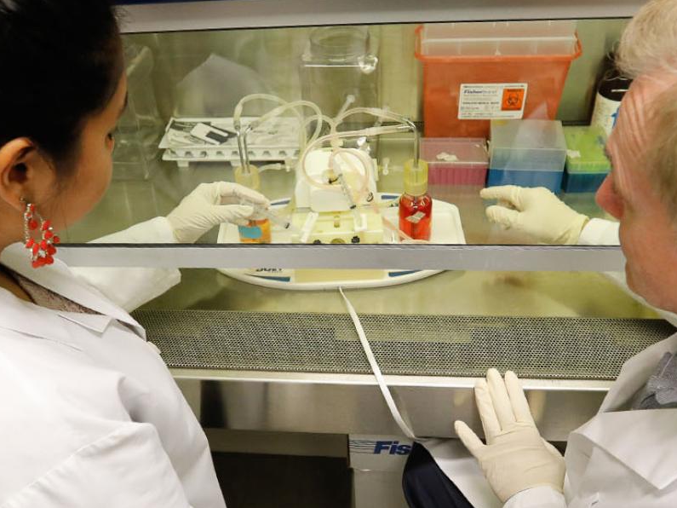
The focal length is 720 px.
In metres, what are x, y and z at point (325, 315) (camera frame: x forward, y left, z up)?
(1.34, 0.03, -0.11)

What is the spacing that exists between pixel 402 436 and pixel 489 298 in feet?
0.98

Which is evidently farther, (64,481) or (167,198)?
(167,198)

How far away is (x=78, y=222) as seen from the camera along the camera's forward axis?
1275 millimetres

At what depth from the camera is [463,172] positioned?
1373 millimetres

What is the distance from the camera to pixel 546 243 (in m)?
1.26

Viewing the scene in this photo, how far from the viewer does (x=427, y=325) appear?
133cm

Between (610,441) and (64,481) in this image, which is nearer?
(64,481)

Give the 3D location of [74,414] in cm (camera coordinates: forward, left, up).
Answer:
(68, 26, -16)

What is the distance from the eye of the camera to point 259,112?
1.41 m

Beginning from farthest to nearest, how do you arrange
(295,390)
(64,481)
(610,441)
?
(295,390)
(610,441)
(64,481)

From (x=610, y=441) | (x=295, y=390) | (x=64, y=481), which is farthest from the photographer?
(x=295, y=390)

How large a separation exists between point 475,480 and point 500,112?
67 centimetres

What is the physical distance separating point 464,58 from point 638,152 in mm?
552

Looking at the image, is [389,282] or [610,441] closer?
[610,441]

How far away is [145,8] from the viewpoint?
1.02 meters

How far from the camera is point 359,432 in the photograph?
4.26ft

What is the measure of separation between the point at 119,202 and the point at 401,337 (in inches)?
22.4

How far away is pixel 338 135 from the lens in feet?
4.59

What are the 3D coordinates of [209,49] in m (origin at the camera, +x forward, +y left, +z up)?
(1.32, 0.24, 0.38)

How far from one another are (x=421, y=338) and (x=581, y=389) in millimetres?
260

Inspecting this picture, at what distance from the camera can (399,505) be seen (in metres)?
1.56

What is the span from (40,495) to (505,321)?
2.96 ft
